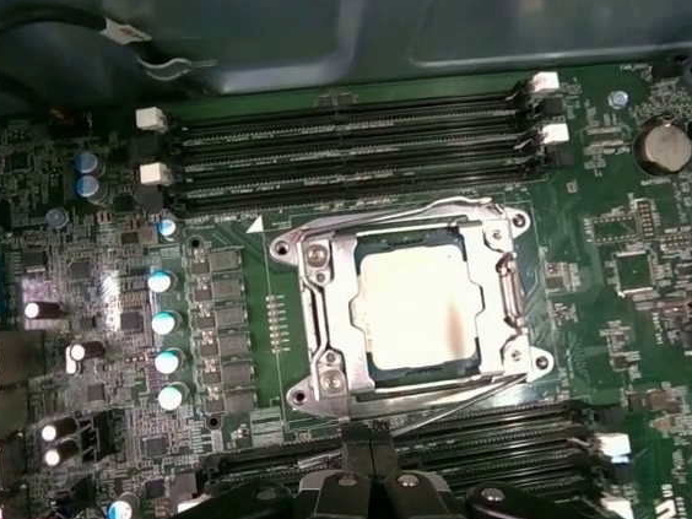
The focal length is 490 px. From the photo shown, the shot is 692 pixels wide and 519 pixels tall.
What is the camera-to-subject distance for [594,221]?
199mm

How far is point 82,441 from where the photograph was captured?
0.530 feet

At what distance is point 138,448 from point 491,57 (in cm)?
20.0

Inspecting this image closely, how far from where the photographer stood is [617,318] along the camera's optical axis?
0.640ft

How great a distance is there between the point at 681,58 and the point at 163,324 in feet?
0.767

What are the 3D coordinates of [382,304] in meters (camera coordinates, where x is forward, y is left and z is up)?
(0.179, -0.013, -0.017)

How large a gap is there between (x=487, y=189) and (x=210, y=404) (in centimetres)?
13.4

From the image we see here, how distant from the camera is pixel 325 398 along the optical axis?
17.8cm

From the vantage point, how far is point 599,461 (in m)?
0.175

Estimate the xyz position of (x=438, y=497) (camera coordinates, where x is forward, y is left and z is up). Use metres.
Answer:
(0.106, -0.020, -0.052)

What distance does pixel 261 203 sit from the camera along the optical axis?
0.602 feet

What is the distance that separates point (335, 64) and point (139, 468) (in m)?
0.165

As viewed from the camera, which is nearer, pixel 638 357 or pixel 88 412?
pixel 88 412

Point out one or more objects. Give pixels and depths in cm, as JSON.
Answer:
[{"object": "metal-framed socket", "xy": [315, 314], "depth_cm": 18.0}, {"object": "pale silvery square cpu", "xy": [419, 312], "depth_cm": 18.0}]

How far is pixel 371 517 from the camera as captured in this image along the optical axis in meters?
0.100

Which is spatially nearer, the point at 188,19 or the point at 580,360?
the point at 188,19

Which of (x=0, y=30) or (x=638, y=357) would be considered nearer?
(x=0, y=30)

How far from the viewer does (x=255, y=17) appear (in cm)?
14.9
